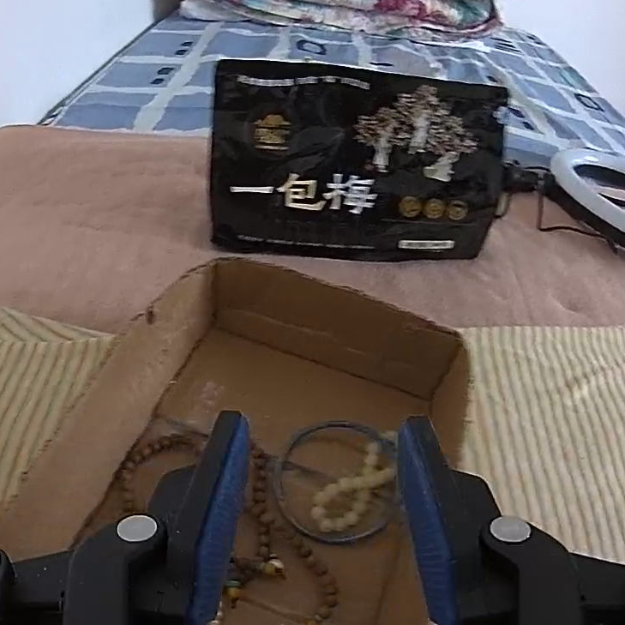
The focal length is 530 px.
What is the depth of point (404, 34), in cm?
103.3
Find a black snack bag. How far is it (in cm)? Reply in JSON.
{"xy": [325, 162], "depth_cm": 39.5}
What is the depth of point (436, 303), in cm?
40.6
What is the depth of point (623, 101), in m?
1.559
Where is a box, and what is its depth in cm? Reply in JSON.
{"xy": [273, 344], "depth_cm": 33.9}
